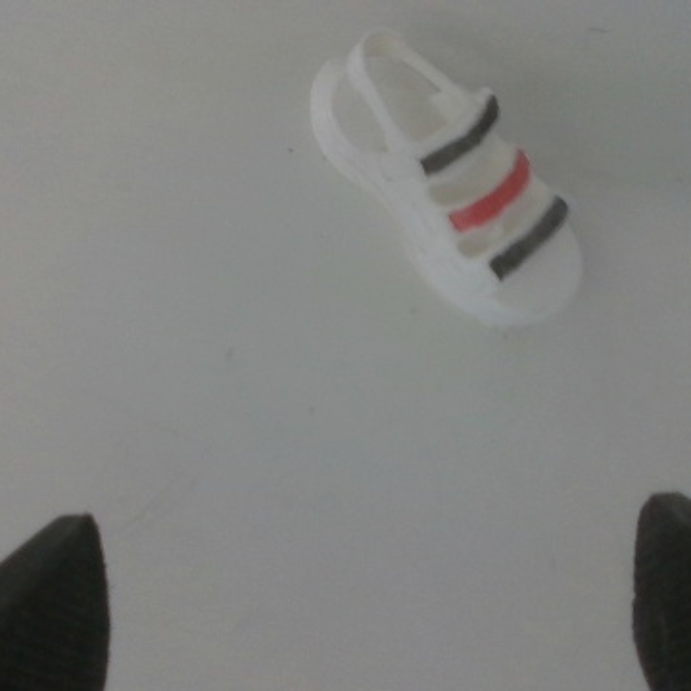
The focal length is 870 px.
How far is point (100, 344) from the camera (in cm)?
31.5
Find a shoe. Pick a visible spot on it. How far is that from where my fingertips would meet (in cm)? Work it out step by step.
Where the fingertips would meet: at (388, 558), depth ≈ 11.9 cm
Shoe: at (452, 177), depth ≈ 31.1 cm
Forward = object depth - fingertip depth = 31.1 - 11.9 = 19.2 cm
Right of the fingertips ≈ 2.9 cm
Down from the fingertips ≈ -9.0 cm
Total distance = √(forward² + right² + down²) = √(19.2² + 2.9² + (-9.0)²) = 21.4 cm
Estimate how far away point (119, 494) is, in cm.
30.2
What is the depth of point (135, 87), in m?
0.34
